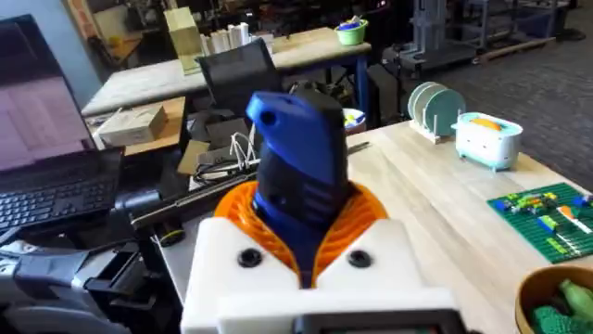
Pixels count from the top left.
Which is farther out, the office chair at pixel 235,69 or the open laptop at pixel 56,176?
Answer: office chair
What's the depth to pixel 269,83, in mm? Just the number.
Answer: 2016
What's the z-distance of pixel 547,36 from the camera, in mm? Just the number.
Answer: 3933
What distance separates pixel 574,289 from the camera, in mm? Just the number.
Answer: 395
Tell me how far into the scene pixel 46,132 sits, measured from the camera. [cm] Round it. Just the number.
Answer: 96
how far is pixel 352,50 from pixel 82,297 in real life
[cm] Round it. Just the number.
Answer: 213
